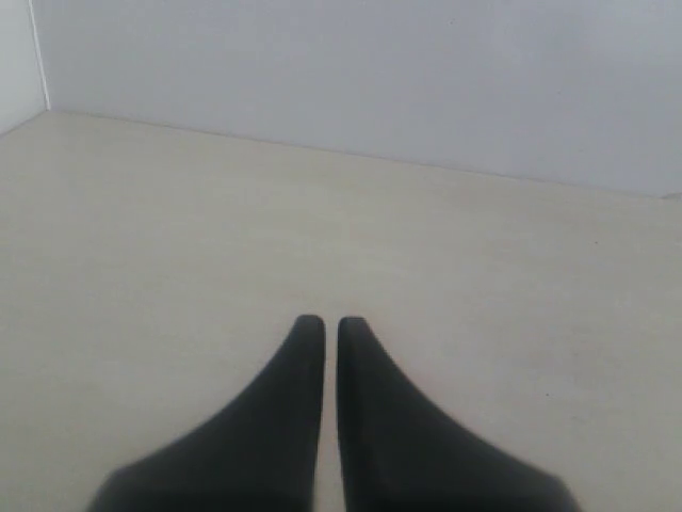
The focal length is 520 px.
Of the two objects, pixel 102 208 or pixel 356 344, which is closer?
pixel 356 344

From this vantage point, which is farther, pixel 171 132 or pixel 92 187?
pixel 171 132

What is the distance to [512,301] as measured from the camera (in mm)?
453

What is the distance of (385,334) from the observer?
0.40 meters

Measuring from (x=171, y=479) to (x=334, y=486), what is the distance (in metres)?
0.27

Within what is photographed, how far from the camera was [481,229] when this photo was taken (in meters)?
0.55

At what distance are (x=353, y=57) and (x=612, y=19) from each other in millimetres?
277

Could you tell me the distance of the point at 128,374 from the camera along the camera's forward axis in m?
0.35

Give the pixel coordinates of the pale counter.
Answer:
(159, 213)

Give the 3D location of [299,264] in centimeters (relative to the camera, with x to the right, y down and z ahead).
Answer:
(-3.5, 2.8, 47.0)

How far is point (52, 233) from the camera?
0.48 meters

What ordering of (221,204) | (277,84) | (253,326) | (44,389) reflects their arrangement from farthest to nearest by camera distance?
1. (277,84)
2. (221,204)
3. (253,326)
4. (44,389)

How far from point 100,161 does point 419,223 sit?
367mm

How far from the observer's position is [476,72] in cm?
60.4

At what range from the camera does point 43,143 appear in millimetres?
630

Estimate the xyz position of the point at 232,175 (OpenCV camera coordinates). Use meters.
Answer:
(-0.123, -0.066, 0.605)

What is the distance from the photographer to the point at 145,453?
0.985ft
